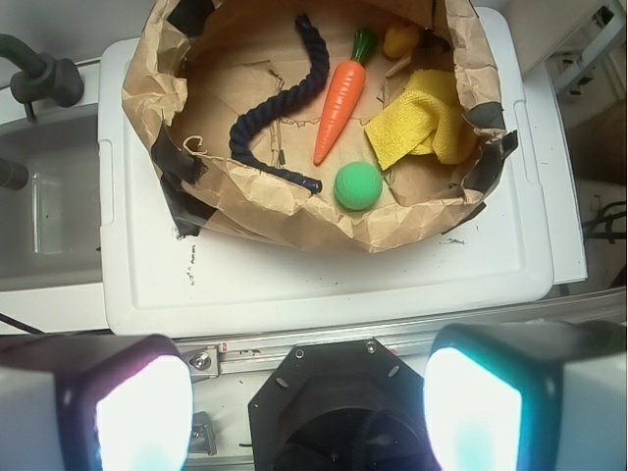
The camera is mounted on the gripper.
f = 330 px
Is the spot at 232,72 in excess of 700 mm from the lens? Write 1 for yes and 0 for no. 0
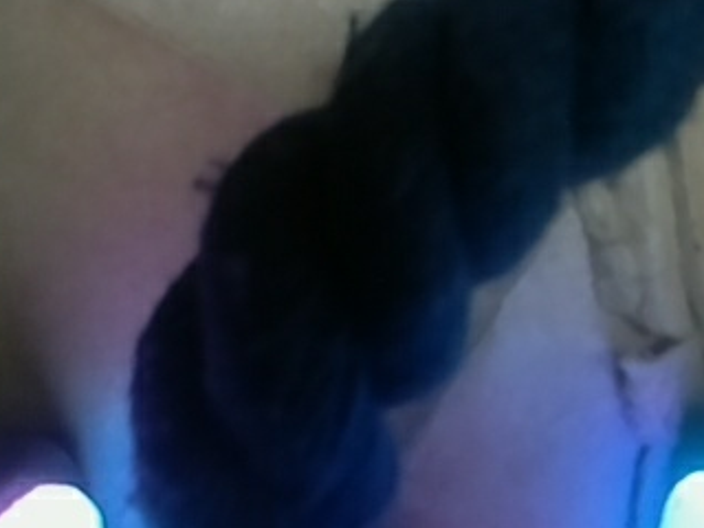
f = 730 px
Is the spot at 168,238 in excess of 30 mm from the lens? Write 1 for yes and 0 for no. 1
